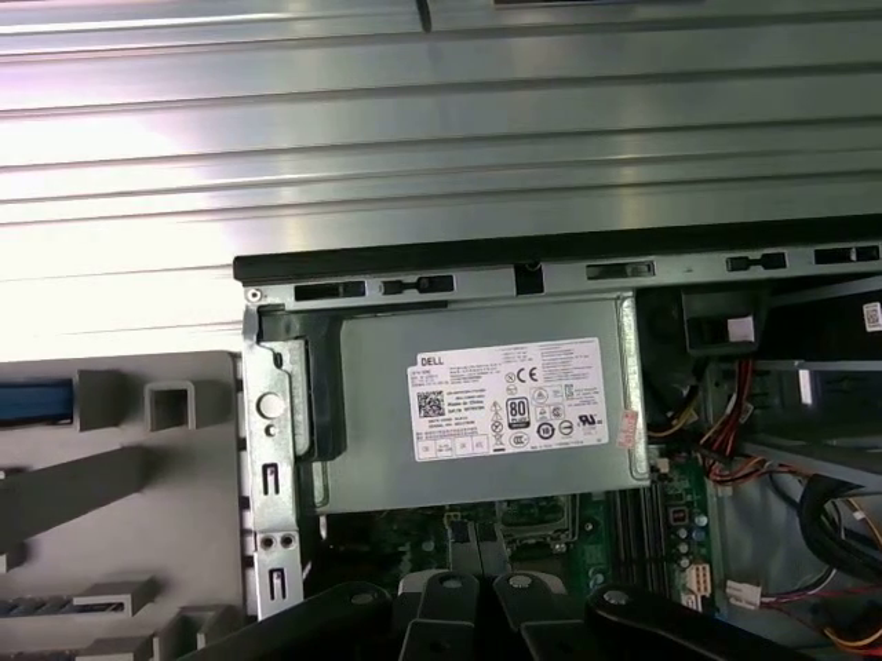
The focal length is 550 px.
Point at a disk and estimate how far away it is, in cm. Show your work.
Location: (31, 402)
Edges: (36, 381), (37, 422)
Size in pixels = √((37 - 36)² + (422 - 381)²) = 41 px
Real size ≈ 2.3 cm
Depth = focal length · real size / size in pixels = 550 · 2.3 / 41 = 30.9 cm
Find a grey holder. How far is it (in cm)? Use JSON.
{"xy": [153, 475], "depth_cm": 36.1}
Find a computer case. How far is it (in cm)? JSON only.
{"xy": [551, 266], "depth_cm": 20.9}
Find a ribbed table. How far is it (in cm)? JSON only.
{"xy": [415, 153], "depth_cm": 38.1}
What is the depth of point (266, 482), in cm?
19.8
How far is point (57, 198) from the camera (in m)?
0.374
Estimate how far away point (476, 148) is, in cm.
38.3
